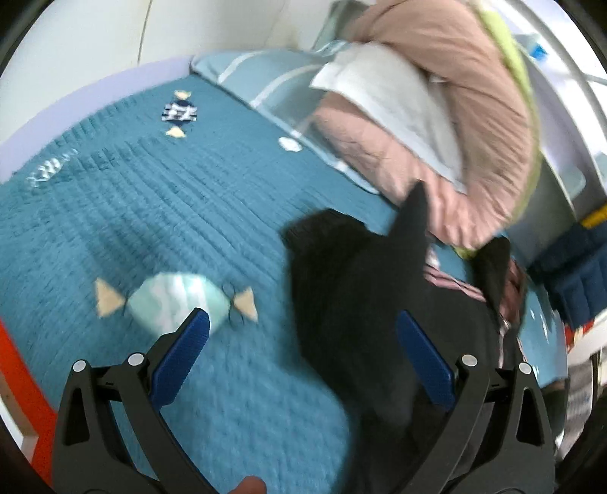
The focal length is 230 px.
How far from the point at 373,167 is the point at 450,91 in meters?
0.220

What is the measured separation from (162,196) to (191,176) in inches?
1.87

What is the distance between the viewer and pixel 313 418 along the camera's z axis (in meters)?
0.179

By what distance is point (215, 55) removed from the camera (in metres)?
0.350

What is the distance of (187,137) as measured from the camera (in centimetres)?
28.6

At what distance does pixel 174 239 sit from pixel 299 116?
0.318 metres

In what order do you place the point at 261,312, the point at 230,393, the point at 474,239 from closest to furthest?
the point at 230,393 → the point at 261,312 → the point at 474,239

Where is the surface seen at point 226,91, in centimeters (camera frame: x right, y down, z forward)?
(-15.6, -31.3, 37.9)

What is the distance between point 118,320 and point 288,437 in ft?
0.624

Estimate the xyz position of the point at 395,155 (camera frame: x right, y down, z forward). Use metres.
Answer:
(0.153, -0.149, 0.345)

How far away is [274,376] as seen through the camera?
0.190 meters

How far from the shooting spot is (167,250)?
205mm

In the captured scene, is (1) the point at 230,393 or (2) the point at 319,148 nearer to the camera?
(1) the point at 230,393

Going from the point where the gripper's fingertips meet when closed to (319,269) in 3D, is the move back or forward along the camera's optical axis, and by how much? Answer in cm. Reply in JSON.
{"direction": "forward", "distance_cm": 11.3}

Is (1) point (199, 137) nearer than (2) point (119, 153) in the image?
No

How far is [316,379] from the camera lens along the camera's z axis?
0.663 ft

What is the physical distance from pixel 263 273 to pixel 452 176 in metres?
0.367

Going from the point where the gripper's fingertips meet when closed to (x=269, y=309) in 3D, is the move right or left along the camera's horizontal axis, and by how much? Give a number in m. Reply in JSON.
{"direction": "left", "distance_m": 0.033}

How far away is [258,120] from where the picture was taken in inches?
14.67

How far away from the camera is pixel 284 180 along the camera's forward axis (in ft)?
1.056

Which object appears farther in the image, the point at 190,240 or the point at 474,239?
the point at 474,239

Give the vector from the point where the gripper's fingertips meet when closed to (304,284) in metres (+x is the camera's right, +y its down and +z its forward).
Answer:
(0.001, 0.007, 0.110)

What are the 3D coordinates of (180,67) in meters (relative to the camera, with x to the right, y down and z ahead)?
(-0.275, -0.395, 0.348)

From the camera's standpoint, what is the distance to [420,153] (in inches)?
13.40

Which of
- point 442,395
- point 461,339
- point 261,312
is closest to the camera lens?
point 442,395

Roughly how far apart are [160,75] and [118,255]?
41.2 centimetres

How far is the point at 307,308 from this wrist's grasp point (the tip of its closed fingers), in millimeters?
97
